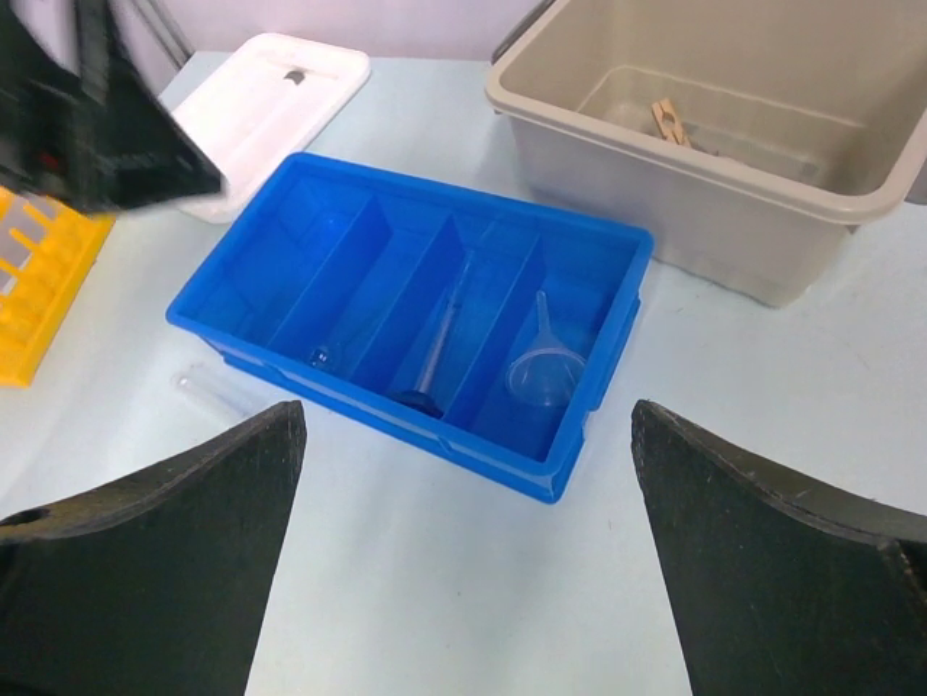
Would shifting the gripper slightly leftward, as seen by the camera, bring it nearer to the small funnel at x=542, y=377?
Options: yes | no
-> no
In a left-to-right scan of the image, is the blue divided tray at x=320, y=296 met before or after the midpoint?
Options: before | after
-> before
